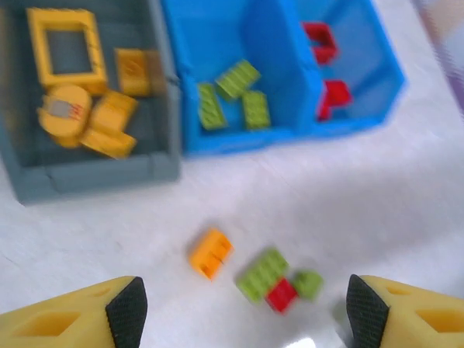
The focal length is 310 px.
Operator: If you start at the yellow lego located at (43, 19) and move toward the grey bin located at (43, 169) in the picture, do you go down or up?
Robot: Down
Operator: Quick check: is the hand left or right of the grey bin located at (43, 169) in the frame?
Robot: Right
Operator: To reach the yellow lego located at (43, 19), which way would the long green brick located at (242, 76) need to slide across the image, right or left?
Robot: Left
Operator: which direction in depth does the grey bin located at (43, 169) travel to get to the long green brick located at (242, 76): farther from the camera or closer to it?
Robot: Farther
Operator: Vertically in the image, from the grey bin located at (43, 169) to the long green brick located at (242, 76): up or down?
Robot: Up
